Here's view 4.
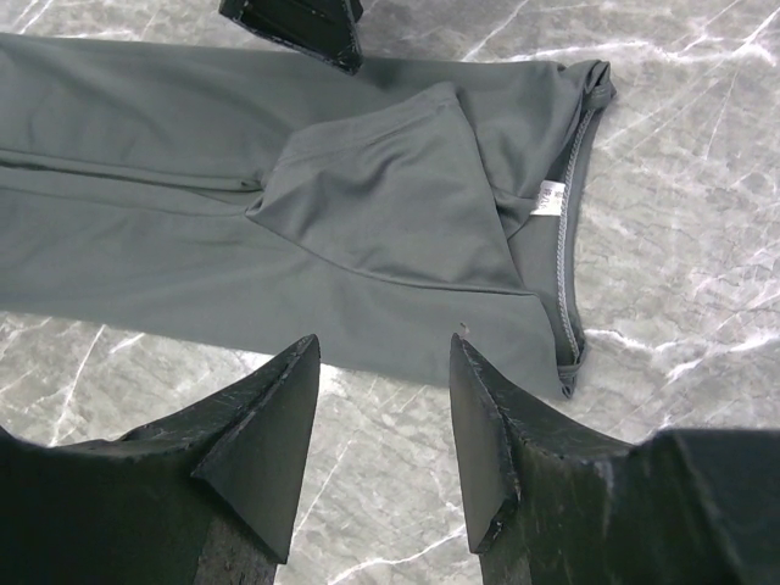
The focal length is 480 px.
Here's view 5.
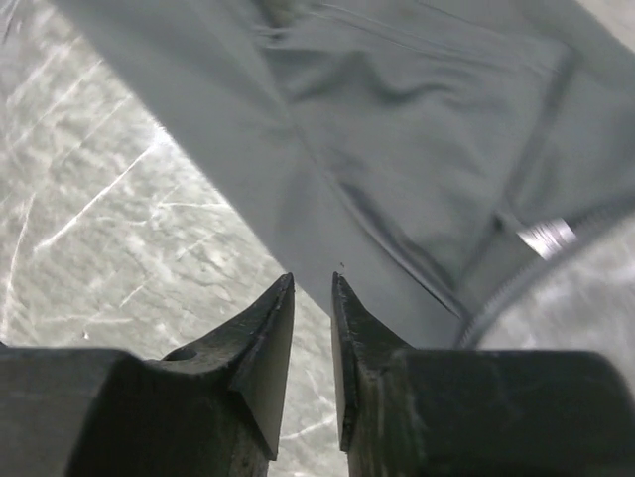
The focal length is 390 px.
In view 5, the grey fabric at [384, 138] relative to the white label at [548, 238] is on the left.
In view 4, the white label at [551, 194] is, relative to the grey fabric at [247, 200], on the right.
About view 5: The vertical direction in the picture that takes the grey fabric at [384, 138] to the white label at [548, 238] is down.
